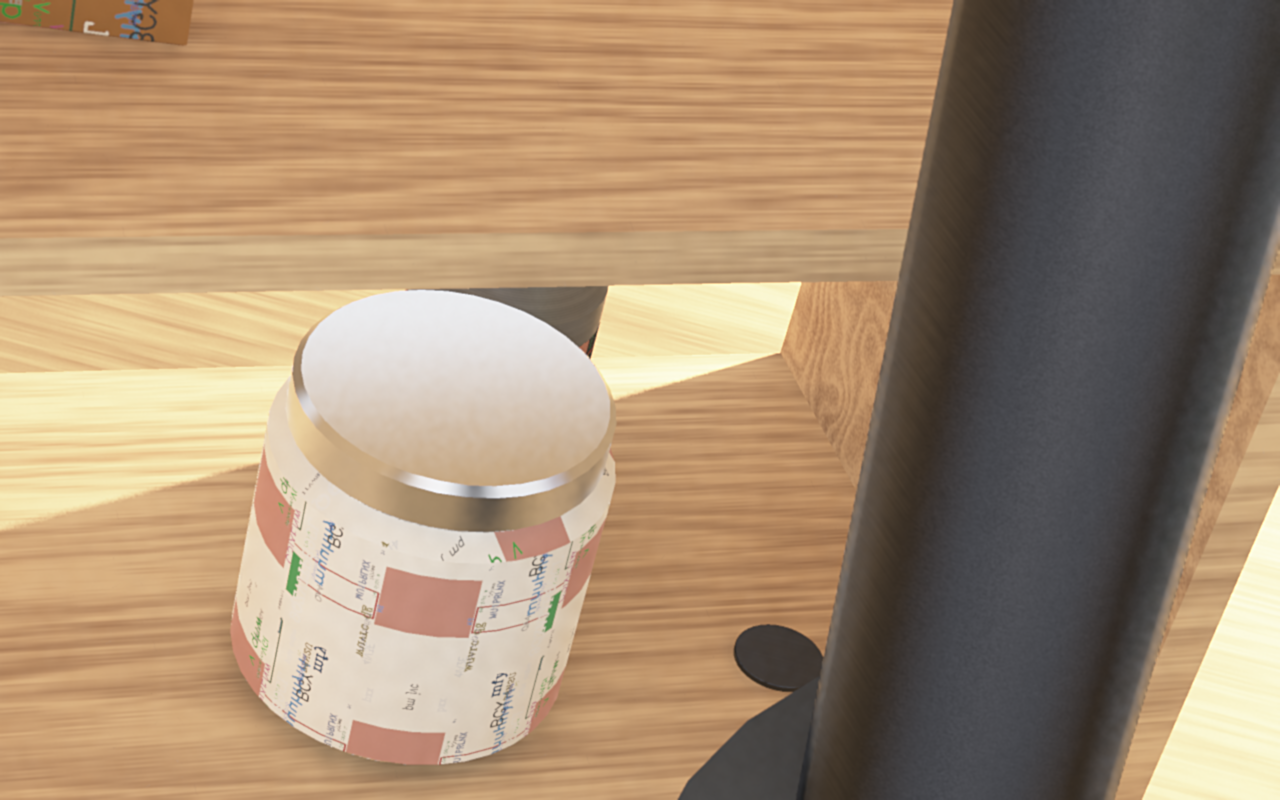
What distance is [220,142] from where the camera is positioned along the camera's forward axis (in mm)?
635

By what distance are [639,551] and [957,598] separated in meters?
0.356

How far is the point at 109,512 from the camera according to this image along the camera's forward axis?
86.3 centimetres

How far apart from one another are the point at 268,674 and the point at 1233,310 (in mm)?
361

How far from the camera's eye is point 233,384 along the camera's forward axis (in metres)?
0.919

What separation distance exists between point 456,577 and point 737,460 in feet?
0.639

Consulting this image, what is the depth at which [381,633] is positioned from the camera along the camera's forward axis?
0.775 metres

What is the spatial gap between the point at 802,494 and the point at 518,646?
0.561 ft

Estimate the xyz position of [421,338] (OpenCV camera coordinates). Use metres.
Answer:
(-0.056, -0.016, 0.795)

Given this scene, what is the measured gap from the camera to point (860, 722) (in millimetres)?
582

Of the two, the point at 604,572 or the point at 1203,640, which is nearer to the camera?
the point at 1203,640

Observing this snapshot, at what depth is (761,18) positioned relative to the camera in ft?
2.370

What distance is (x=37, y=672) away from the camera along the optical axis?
0.808 metres

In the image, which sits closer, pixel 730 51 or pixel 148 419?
pixel 730 51

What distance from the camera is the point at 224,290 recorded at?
2.029 feet

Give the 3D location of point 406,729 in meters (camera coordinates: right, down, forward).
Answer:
(-0.059, 0.084, 0.794)

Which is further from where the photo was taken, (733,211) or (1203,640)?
(1203,640)

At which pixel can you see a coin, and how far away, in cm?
(777, 657), 87.2 cm
